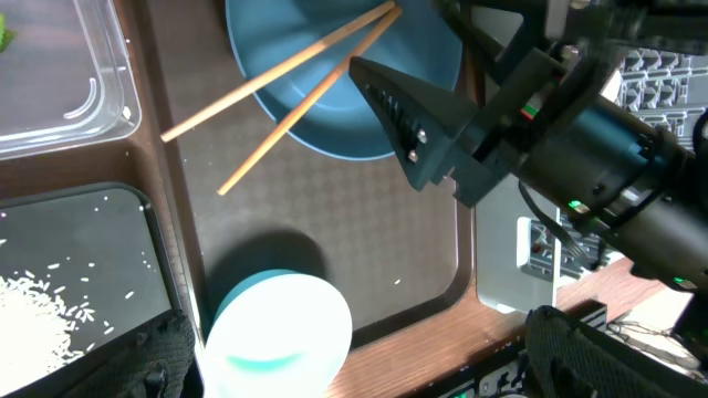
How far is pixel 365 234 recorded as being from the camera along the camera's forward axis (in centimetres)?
36.3

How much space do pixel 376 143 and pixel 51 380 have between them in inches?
10.91

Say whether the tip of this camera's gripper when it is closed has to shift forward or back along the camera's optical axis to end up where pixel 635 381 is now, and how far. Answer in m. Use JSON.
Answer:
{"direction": "back", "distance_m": 0.036}

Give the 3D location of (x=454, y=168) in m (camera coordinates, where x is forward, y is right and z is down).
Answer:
(0.183, 0.049, -0.016)

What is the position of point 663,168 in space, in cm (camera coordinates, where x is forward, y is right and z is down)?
(15.6, 13.5, -1.4)

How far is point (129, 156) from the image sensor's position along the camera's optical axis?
0.257 meters

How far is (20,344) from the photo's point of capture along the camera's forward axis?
246mm

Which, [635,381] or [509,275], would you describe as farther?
[509,275]

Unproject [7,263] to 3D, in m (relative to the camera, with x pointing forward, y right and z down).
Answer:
(0.236, -0.231, 0.042)

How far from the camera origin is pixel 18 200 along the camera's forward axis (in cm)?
23.3

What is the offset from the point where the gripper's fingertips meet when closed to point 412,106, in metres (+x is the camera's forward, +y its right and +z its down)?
(0.076, 0.027, -0.078)

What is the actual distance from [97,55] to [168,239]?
5.31 inches

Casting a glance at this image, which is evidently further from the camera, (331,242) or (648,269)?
(331,242)

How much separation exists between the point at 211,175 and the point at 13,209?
0.124 meters

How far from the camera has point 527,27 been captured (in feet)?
0.656

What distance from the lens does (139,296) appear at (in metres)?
0.274

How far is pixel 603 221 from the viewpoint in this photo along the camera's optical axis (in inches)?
6.81

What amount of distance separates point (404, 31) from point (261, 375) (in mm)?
338

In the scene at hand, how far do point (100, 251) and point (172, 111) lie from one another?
0.376 ft

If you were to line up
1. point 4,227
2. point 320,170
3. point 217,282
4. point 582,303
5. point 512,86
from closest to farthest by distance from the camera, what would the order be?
point 512,86 < point 4,227 < point 217,282 < point 320,170 < point 582,303

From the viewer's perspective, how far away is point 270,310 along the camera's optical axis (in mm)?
328

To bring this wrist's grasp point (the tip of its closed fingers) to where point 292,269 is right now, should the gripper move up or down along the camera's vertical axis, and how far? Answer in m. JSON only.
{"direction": "down", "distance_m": 0.031}

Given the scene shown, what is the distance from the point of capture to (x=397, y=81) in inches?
6.92

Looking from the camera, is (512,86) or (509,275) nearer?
(512,86)

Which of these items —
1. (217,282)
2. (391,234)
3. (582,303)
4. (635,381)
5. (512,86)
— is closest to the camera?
(635,381)

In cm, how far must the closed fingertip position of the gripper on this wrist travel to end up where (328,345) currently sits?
26.2

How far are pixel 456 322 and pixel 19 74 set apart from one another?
46.4 cm
